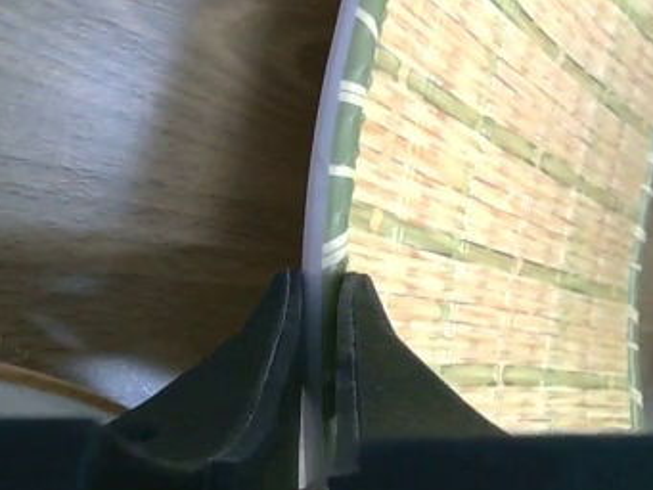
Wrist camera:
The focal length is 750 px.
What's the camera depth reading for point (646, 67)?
283 mm

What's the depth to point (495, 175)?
228 mm

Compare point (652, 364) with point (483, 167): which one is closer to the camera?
point (483, 167)

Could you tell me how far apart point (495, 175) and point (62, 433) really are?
205 mm

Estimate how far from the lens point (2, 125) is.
140 mm

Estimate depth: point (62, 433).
35 mm

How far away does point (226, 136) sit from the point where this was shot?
173 mm

